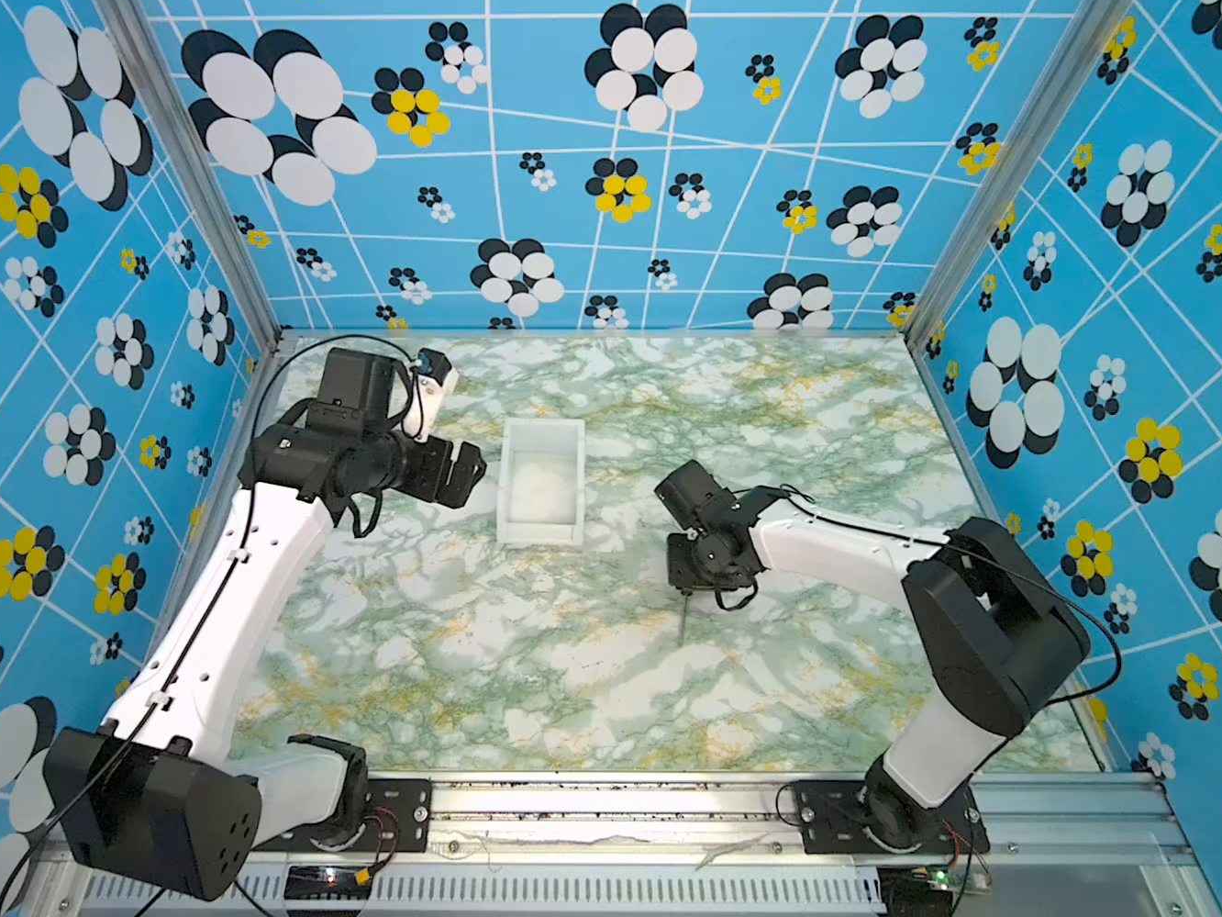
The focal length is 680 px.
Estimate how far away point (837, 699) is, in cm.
83.0
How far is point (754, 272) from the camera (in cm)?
117.8
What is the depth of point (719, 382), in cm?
115.7
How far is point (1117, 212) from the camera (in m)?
0.820
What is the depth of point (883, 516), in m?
0.991
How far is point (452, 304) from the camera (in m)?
1.220
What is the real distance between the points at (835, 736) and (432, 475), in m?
0.577
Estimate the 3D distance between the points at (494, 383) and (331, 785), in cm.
66.3
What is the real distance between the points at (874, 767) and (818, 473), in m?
0.457
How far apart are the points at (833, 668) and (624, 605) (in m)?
0.272
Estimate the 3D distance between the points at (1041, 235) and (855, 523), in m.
0.657
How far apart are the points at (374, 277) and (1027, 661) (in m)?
1.032
